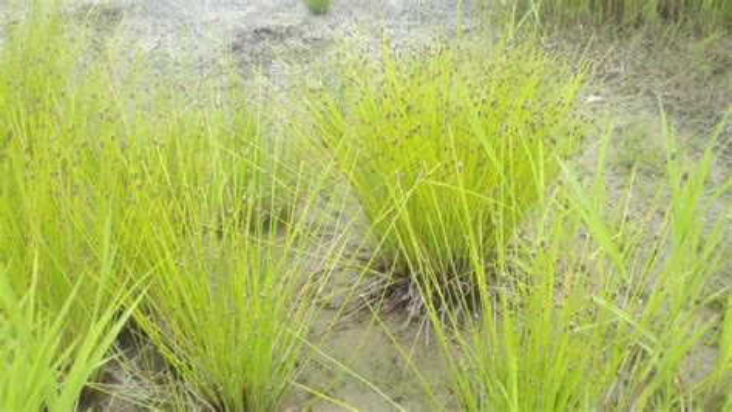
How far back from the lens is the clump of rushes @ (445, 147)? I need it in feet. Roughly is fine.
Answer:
6 feet.
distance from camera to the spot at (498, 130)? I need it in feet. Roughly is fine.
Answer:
Roughly 6 feet from the viewpoint.
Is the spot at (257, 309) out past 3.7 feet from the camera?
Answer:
yes
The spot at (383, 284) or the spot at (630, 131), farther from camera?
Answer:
Farther: the spot at (630, 131)
